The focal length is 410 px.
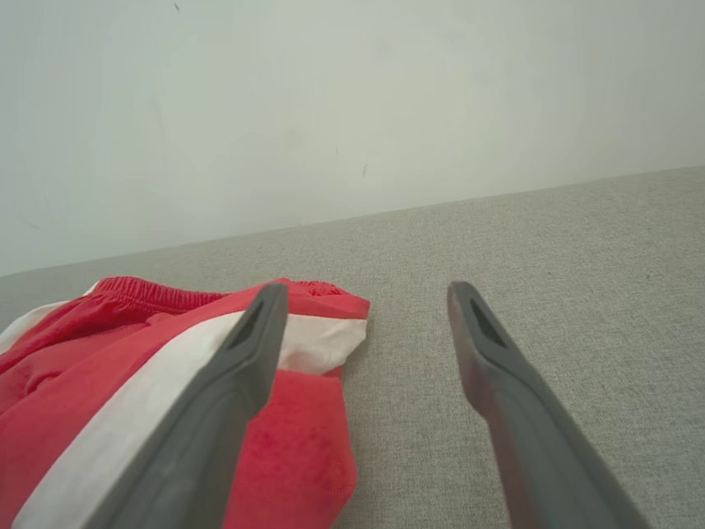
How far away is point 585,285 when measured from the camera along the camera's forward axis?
0.244 metres

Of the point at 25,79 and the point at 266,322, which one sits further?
the point at 25,79

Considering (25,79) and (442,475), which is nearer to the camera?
(442,475)

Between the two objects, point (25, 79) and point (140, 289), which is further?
point (25, 79)

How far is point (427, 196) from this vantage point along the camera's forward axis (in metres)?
0.565

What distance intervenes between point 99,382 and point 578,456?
0.150 metres

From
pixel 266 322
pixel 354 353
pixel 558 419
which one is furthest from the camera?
pixel 354 353

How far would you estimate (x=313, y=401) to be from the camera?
156 mm

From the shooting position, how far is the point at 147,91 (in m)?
0.534

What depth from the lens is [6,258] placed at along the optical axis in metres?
0.714

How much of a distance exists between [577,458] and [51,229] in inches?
31.67

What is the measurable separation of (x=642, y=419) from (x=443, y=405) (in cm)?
8.8

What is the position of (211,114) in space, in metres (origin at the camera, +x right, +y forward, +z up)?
(-0.185, 0.540, 0.199)

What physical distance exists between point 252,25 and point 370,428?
1.561ft

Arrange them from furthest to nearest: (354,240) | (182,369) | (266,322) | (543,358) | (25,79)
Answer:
(25,79) → (354,240) → (543,358) → (182,369) → (266,322)

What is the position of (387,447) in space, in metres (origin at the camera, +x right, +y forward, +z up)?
(0.017, 0.186, -0.084)

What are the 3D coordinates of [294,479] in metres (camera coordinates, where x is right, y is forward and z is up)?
(-0.020, 0.143, -0.074)

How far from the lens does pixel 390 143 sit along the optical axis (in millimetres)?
531

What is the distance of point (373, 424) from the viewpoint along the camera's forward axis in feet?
0.648

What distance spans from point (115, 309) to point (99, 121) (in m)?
0.458

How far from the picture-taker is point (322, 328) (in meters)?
0.210

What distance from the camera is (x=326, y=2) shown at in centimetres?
45.1

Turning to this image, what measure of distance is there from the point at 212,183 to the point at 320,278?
0.354m
